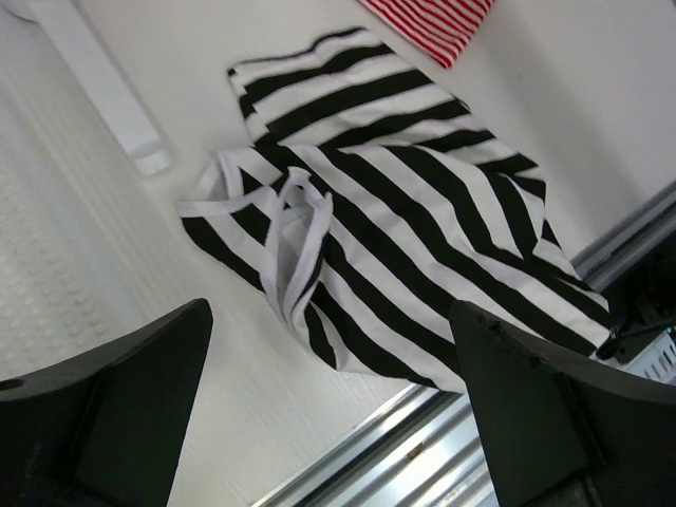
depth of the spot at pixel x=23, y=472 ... 6.2 centimetres
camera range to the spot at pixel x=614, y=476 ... 6.6 centimetres
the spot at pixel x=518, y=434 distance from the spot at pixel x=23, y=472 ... 9.7 centimetres
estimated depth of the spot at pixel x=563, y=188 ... 42.3 centimetres
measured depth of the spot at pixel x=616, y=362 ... 40.7 centimetres
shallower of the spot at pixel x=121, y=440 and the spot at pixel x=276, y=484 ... the spot at pixel x=121, y=440
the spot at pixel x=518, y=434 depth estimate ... 9.7 centimetres
